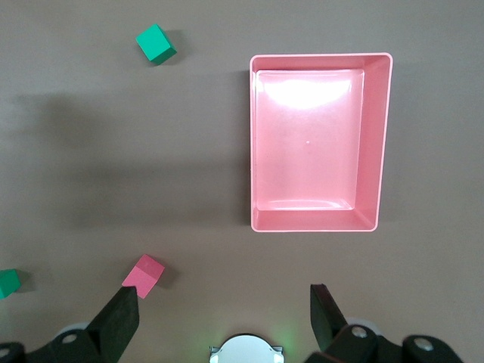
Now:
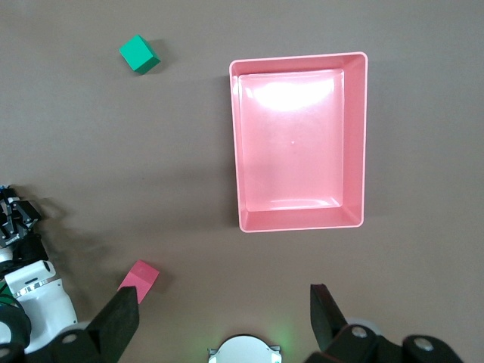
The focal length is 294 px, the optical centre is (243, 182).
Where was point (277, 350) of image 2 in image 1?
[279, 351]
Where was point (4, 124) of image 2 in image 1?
[12, 109]
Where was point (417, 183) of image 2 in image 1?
[431, 189]
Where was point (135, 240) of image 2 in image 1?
[142, 234]
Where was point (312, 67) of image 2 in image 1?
[333, 66]
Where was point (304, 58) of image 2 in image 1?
[327, 56]
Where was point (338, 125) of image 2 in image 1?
[355, 127]
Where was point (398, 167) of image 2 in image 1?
[413, 172]
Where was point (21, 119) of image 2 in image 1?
[30, 105]
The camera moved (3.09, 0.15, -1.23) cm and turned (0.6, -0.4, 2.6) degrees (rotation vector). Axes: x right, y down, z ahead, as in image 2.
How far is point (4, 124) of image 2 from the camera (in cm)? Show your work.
Match in image 1: (12, 109)
Lens distortion: small
With the camera's turn undone = (12, 109) rotated by (-0.6, 0.4, -2.6) degrees = (13, 123)
Disparity in x = 13 - 4 = 9 px, too small to triangulate
Depth by eye ≈ 64.2 cm
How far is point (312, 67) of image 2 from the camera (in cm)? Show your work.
Match in image 1: (333, 66)
Lens distortion: small
With the camera's turn undone = (333, 66) rotated by (-0.6, 0.4, -2.6) degrees = (330, 65)
Disparity in x = 330 - 312 = 18 px
Pixels from centre = 330 - 243 = 87 px
Depth = (focal length × move right - pixels from centre × move ahead) / disparity = (294 × 3.09 - 87 × (-1.23)) / 18 = (908.46 - (-107.01)) / 18 = 1015.47 / 18 = 56.4 cm
